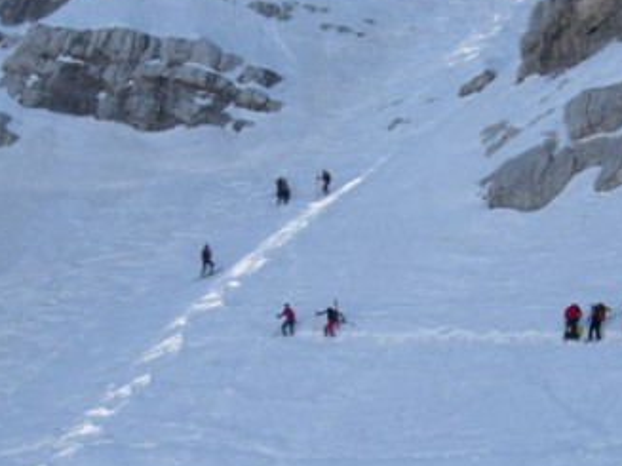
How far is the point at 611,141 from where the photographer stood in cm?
3393

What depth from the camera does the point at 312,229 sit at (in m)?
40.1

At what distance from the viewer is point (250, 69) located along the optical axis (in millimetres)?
61843

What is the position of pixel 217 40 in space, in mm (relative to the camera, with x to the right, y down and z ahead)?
(-5116, -10664, 63588)

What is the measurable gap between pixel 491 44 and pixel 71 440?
39754 mm

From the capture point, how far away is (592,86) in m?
36.5

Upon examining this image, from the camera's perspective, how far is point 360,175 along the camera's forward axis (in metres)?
45.8

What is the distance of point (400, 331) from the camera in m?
28.1

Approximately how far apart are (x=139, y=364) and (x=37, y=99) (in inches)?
1306

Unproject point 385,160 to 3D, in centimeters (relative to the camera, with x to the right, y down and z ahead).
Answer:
(310, -300, 4643)

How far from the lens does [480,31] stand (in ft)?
210

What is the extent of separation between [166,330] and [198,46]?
32.2 m

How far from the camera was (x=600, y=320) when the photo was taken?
23.9 metres

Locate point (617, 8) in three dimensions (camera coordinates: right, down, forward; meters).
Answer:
(11.54, -8.47, 41.61)

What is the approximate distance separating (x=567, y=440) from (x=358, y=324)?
10673 millimetres

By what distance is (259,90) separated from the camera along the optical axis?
60571mm
